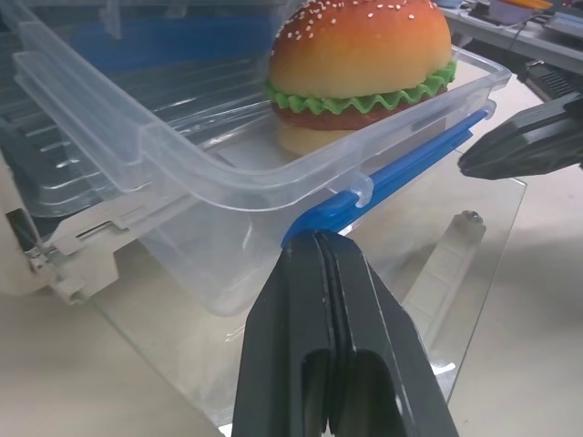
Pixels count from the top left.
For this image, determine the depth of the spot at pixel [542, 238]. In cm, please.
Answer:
about 25.2 cm
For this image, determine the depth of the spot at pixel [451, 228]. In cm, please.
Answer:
about 23.6 cm
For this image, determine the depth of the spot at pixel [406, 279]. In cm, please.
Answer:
about 20.5 cm
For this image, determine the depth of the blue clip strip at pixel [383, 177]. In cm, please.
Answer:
about 15.2 cm
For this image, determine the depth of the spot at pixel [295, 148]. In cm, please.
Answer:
about 22.6 cm
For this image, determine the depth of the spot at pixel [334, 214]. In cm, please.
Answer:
about 10.8 cm
